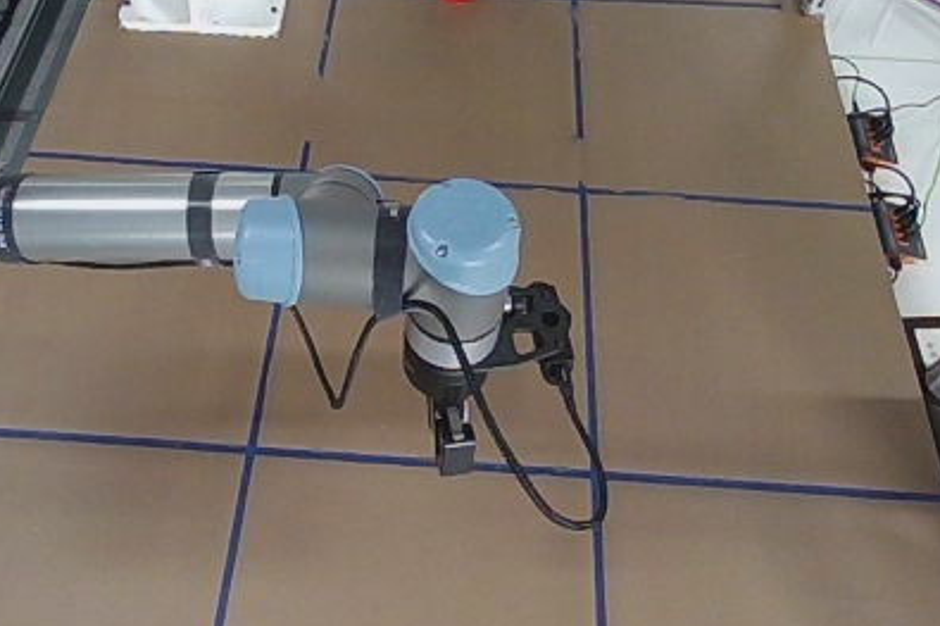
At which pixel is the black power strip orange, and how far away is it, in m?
(872, 132), 1.387 m
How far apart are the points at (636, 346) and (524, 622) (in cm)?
35.6
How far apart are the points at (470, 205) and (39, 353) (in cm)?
74.0
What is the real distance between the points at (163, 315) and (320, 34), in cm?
53.1
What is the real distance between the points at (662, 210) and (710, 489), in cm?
38.7
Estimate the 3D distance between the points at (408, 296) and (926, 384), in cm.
81.3
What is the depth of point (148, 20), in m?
1.417
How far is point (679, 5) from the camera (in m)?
1.455
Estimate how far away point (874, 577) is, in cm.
94.3
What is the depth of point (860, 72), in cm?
149.0
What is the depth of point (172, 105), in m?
1.326
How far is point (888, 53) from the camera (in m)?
1.544
